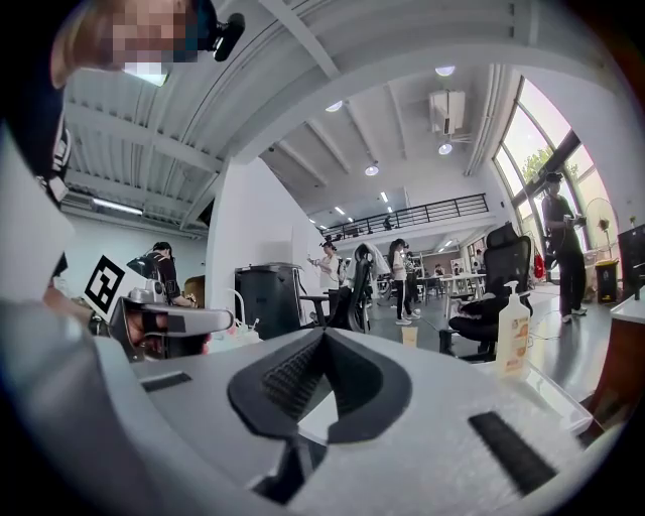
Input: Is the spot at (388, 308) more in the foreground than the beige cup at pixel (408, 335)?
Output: no
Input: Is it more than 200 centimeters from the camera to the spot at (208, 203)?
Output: yes
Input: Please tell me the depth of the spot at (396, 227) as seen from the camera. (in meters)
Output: 5.649 meters
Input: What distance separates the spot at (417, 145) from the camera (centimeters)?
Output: 456.1 centimeters
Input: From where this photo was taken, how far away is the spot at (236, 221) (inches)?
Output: 60.2 inches
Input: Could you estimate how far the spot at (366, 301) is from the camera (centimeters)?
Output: 126.5 centimeters
